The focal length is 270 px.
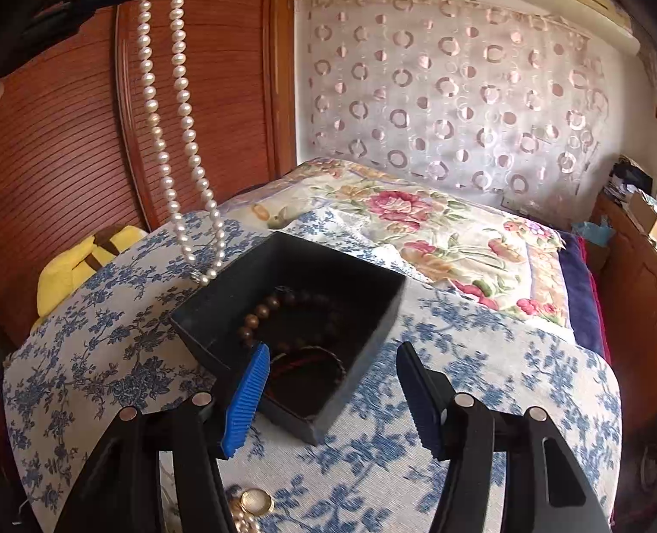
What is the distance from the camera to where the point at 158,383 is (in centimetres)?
17.6

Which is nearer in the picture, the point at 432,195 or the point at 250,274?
the point at 250,274

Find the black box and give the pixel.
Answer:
[369,335]

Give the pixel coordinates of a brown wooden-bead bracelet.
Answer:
[256,318]

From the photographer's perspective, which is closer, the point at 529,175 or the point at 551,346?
the point at 551,346

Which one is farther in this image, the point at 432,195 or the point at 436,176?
the point at 436,176

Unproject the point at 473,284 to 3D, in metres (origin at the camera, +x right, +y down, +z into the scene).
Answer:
(0.408, 0.046, 0.672)

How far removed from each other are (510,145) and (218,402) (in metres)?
2.03

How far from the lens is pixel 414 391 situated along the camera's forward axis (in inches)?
3.39

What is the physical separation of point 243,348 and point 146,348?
0.344 ft

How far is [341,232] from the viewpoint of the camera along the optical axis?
2.795 ft

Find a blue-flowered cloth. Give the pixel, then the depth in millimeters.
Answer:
(118,357), 191 millimeters

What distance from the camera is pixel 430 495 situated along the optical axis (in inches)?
4.40

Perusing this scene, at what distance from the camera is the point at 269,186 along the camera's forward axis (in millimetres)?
1124

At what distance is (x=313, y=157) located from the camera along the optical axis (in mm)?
2222

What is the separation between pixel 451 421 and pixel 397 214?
1.00 meters

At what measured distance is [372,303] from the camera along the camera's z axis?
0.703ft

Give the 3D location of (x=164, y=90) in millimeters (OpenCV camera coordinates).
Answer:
(-564, -617, 631)

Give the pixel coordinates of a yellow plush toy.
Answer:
[75,262]

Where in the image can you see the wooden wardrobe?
(54, 141)

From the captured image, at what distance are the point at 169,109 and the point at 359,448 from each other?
3.436 ft

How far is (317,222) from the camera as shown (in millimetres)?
838
